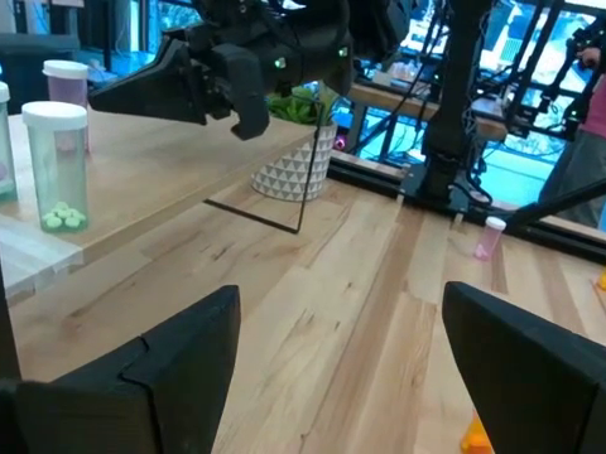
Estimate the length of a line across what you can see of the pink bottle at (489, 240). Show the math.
True span ≈ 6.7 cm
Edges: (482, 260), (497, 218)
Span in the image = √((497 - 482)² + (260 - 218)²) = 45 px
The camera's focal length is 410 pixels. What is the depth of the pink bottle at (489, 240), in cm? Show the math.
Depth = focal length × true span / span in the image = 410 × 6.7 / 45 = 61.0 cm
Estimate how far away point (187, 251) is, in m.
0.482
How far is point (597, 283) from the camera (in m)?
0.615
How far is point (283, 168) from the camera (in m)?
0.633
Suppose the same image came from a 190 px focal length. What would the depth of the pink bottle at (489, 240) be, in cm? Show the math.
Depth = focal length × true span / span in the image = 190 × 6.7 / 45 = 28.3 cm
